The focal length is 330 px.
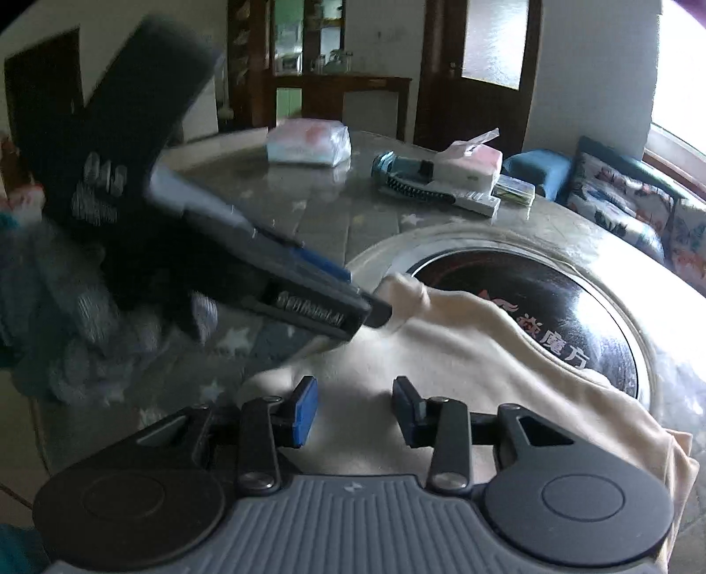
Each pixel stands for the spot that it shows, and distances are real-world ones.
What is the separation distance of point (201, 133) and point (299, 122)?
3.938 metres

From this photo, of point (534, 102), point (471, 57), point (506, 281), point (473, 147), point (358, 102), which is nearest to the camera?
point (506, 281)

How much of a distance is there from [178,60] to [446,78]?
108.48 inches

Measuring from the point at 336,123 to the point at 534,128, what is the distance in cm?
181.7

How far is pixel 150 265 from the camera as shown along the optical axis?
0.337ft

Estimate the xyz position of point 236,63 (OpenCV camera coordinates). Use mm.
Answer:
(-1618, -3338, 3349)

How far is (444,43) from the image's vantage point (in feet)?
6.066

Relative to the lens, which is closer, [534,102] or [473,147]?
[473,147]

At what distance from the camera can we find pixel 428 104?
2160 millimetres

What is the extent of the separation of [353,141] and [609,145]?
1773mm

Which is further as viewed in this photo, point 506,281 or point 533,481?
point 506,281

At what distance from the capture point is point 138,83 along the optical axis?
2.38 inches

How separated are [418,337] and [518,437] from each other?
0.462 feet

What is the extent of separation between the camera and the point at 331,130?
46.9 cm

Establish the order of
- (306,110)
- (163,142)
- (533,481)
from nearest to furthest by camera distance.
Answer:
(533,481), (163,142), (306,110)

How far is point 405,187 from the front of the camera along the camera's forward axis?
39.9 cm

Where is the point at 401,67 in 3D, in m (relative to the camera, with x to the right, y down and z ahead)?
(0.369, -1.871, 2.037)

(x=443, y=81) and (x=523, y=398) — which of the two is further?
(x=443, y=81)

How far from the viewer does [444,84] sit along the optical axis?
2.080 meters

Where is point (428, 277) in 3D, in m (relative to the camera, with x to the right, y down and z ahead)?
(0.068, -0.027, 0.292)

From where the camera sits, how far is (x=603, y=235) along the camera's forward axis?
398 millimetres

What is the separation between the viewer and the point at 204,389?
186 millimetres

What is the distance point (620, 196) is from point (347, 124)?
2197mm
